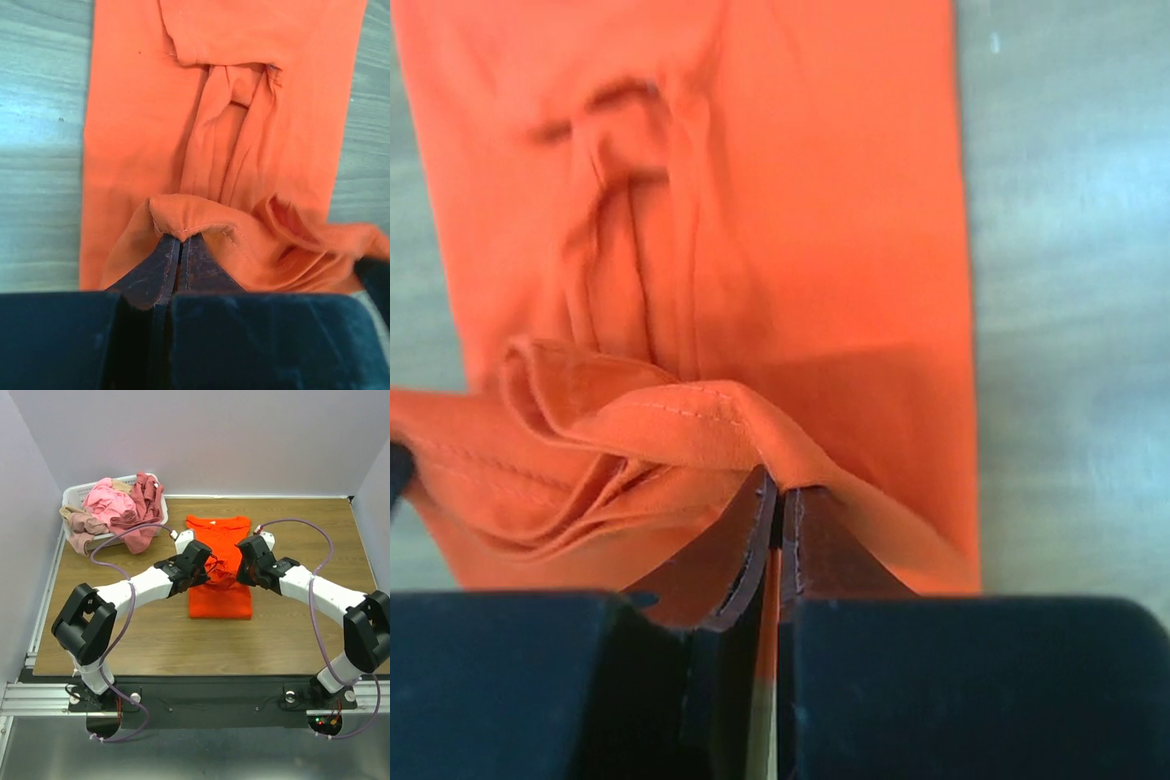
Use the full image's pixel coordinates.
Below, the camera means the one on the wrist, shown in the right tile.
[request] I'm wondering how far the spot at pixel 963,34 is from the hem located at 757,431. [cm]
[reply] 14.7
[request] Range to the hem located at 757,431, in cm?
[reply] 13.8
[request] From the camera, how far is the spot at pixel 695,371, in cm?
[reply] 23.2
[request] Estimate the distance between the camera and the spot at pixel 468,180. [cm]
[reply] 25.5
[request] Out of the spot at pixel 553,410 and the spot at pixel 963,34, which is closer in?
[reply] spot at pixel 553,410
